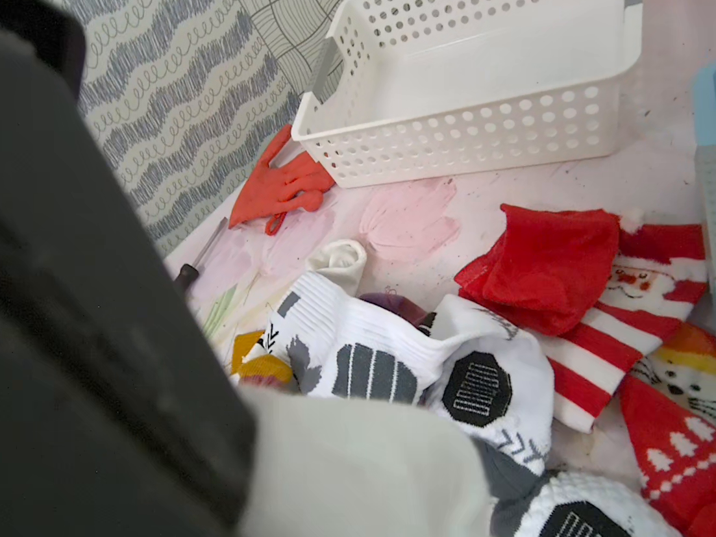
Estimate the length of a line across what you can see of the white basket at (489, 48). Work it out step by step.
True size ≈ 29.9 cm
Edge pixels: (319, 70), (641, 31)
Size in the image = √((641 − 319)² + (70 − 31)²) = 324 px
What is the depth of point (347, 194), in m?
0.483
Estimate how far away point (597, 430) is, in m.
0.278
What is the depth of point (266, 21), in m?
0.541
